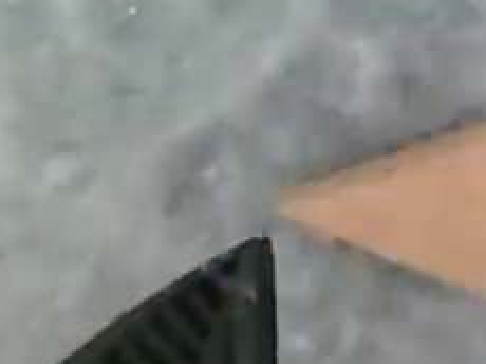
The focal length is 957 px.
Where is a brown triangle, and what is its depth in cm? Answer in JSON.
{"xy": [468, 206], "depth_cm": 12.7}
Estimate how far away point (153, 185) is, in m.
0.134
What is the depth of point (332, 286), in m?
0.142
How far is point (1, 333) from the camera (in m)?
0.143
